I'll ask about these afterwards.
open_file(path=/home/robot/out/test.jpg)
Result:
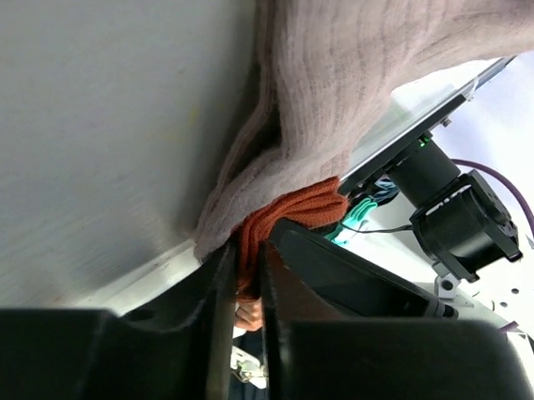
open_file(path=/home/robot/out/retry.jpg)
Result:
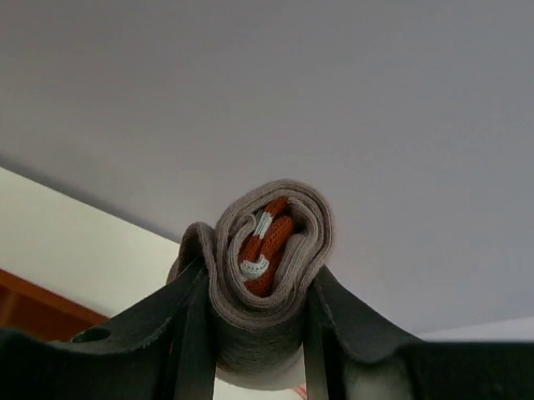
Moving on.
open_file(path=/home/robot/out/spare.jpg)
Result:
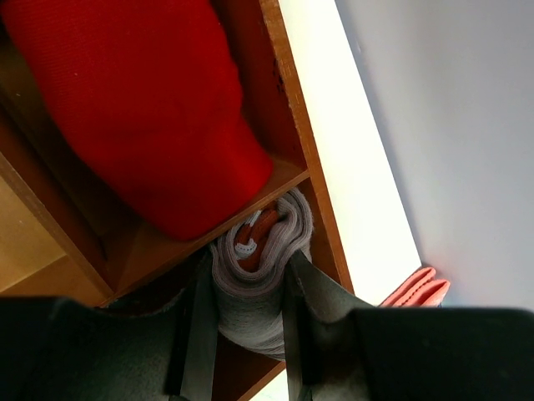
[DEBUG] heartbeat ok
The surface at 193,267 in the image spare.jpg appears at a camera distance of 102 millimetres.
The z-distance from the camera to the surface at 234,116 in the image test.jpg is 78 millimetres.
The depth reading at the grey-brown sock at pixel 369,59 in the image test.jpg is 82 millimetres.
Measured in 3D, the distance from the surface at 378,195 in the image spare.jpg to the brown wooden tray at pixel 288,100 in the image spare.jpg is 146 millimetres.
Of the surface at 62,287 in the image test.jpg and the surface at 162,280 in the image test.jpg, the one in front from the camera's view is the surface at 62,287 in the image test.jpg.
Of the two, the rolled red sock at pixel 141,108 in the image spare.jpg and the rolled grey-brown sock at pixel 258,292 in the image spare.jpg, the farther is the rolled grey-brown sock.
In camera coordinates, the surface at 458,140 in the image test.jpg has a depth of 695 millimetres.
